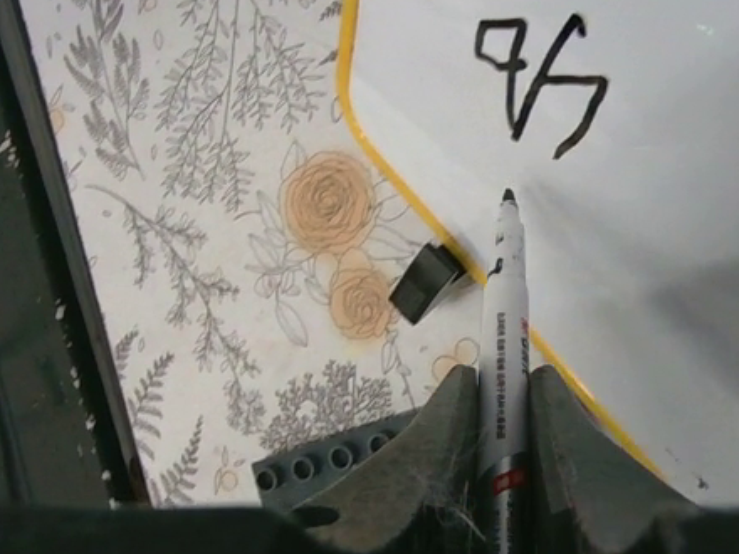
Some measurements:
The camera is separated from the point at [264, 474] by 280 mm.
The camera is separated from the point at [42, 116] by 354 mm.
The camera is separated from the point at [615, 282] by 177 mm.
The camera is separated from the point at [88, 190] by 336 mm.
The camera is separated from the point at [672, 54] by 128 mm.
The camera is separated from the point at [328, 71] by 289 mm.
